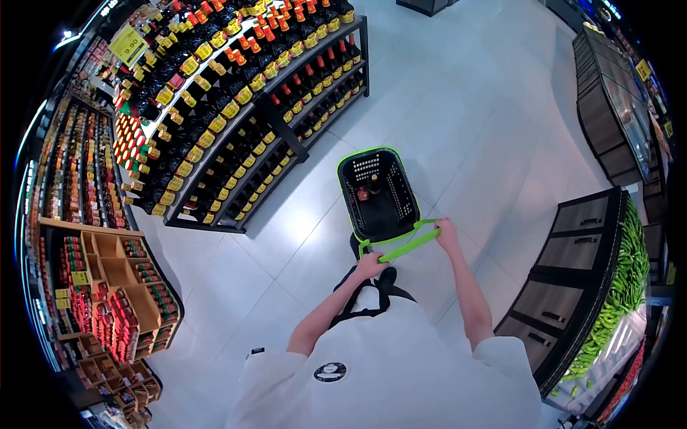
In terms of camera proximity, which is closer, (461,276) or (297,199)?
(461,276)

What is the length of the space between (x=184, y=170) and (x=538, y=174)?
2564mm

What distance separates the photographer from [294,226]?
162.3 centimetres

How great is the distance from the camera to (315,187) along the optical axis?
65.55 inches

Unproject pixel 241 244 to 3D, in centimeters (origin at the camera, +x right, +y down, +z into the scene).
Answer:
(-91.6, 28.2, 168.5)

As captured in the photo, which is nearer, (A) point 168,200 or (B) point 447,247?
(B) point 447,247

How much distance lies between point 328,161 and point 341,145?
19.7 cm

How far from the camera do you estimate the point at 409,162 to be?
73.72 inches

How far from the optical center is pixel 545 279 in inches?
49.16

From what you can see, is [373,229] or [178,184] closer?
[178,184]

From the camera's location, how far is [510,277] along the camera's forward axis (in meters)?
1.520

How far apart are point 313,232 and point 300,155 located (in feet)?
1.992

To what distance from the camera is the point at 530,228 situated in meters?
1.513

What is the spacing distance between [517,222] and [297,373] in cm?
207.7

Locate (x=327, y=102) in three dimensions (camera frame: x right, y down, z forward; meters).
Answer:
(-0.161, -0.799, 1.473)

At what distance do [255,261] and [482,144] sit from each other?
226.0 cm

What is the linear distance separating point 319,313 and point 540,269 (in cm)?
202.5

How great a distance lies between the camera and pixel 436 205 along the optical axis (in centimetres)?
159.9

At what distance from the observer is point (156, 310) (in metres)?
1.288

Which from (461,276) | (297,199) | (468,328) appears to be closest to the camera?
(468,328)

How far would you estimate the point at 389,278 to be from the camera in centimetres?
152.5

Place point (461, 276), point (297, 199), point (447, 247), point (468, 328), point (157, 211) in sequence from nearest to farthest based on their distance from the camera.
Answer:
point (468, 328) < point (461, 276) < point (447, 247) < point (157, 211) < point (297, 199)

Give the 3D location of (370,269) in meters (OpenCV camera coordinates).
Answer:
(0.062, 0.171, 0.628)
